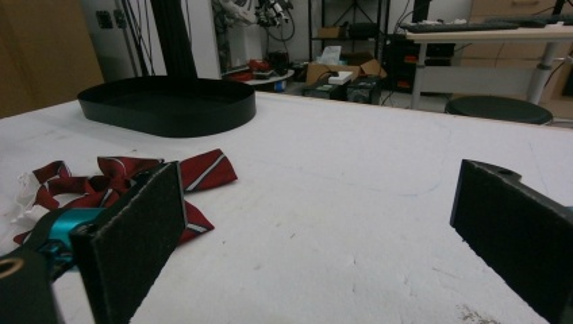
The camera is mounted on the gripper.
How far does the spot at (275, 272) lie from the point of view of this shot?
approx. 0.165 m
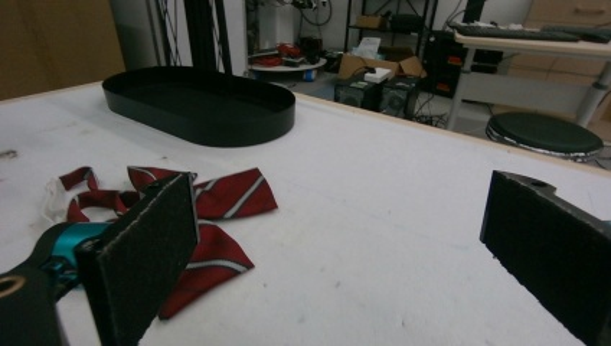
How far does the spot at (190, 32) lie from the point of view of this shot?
approx. 1.340 m
